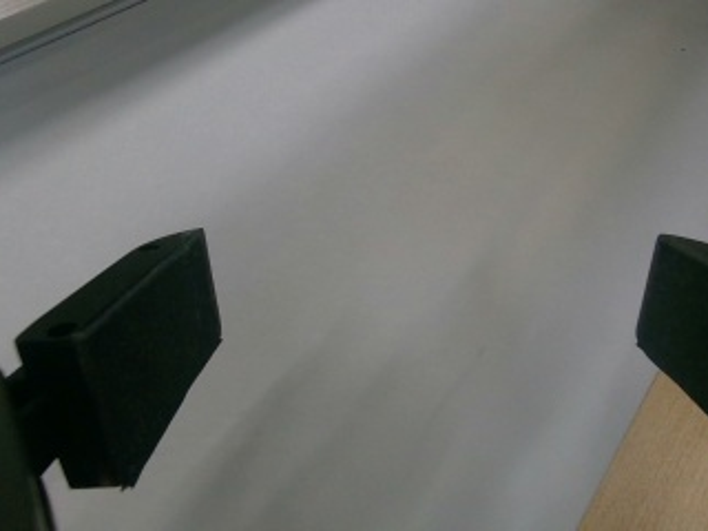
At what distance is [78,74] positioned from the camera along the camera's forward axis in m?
0.20

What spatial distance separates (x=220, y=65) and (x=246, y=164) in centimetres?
5.6

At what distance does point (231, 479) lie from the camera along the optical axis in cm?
12.0

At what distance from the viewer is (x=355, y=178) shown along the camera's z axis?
0.563ft

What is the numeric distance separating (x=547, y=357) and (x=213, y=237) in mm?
110

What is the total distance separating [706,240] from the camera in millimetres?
162

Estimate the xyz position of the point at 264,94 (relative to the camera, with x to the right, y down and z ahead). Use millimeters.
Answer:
(-35, -68, 193)

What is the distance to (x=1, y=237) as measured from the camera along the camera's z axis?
0.509ft

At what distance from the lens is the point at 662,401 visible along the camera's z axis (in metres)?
0.13

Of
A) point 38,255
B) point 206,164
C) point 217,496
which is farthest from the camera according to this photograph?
point 206,164

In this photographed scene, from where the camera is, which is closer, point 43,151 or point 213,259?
point 213,259

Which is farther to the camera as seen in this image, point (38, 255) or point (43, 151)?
point (43, 151)

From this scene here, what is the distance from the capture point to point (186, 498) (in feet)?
0.39

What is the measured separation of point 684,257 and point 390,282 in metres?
0.09

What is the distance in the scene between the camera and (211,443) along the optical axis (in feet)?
0.41

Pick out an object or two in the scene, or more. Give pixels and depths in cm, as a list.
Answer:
- white table [425, 164]: 17.6 cm

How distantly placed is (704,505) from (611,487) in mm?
25

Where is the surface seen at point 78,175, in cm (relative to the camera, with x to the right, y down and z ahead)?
(-9.2, -3.0, 16.9)
